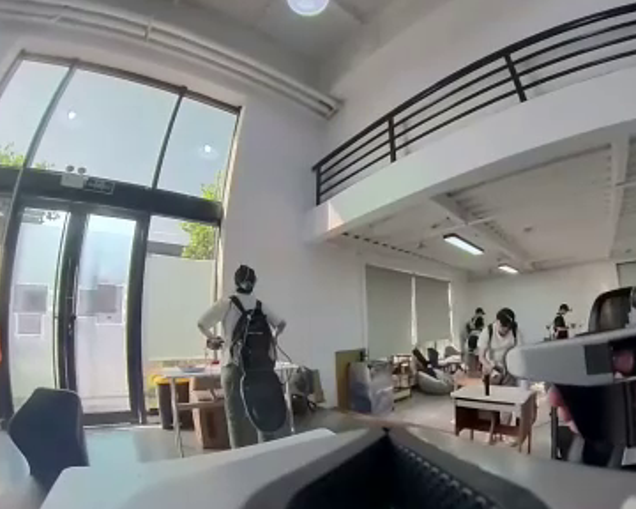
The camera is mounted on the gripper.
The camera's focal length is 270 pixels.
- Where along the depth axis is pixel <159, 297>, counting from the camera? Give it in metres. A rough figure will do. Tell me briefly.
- Maybe 3.2 m.
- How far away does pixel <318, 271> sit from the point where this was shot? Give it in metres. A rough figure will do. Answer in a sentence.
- It's 4.2 m away.
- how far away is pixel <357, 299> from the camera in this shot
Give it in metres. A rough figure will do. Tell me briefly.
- Roughly 4.5 m from the viewpoint.
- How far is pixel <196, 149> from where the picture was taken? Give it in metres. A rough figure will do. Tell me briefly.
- Somewhere near 3.8 m.
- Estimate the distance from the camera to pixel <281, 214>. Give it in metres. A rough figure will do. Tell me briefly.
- Looks like 4.1 m.
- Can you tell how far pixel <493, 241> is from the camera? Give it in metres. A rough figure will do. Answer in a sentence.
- The depth is 3.8 m.
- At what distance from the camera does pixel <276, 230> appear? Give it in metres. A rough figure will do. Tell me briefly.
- Approximately 4.0 m.
